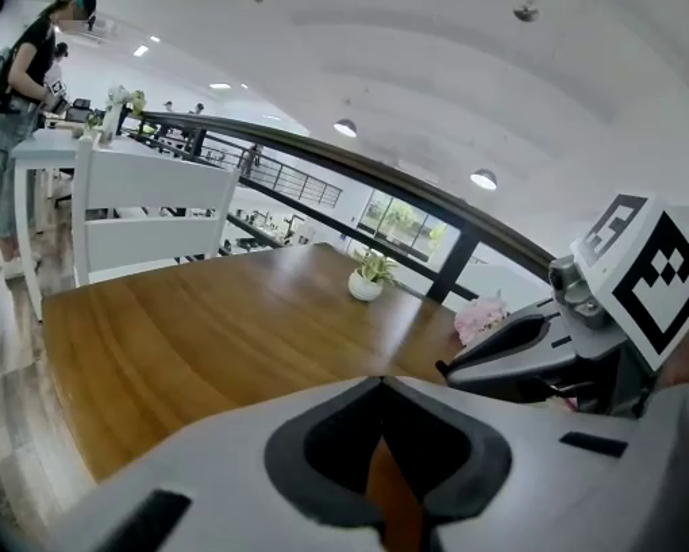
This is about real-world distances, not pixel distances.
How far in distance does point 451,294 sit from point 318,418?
0.634m

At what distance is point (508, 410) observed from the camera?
0.052 metres

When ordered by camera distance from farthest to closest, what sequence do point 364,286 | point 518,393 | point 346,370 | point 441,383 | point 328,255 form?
1. point 328,255
2. point 364,286
3. point 441,383
4. point 346,370
5. point 518,393

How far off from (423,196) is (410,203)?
0.050 meters

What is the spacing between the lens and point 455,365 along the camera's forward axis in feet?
0.488

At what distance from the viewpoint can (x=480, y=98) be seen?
228.4 centimetres

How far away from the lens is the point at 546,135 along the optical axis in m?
2.008

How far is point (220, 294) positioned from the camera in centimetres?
22.7

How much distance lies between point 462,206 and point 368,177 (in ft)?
0.968

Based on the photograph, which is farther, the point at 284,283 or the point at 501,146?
the point at 501,146

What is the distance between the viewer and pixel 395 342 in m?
0.276

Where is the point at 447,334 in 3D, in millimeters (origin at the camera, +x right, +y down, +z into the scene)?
(203, 119, 362)

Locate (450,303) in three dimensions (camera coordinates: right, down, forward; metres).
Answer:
(0.339, 0.091, 0.594)

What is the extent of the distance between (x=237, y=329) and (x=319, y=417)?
16.0cm

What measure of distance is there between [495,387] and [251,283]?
0.291m

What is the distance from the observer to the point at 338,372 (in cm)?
19.4

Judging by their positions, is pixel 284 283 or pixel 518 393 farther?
pixel 284 283

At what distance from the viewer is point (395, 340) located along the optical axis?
0.284 meters

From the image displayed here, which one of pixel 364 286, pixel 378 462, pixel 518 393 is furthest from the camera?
pixel 364 286

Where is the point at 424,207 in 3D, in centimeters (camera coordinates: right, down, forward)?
(23.1, -20.2, 54.6)

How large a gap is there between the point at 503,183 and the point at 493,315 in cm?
460.9

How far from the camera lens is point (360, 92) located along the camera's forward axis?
139.83 inches

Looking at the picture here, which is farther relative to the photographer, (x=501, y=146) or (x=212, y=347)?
(x=501, y=146)
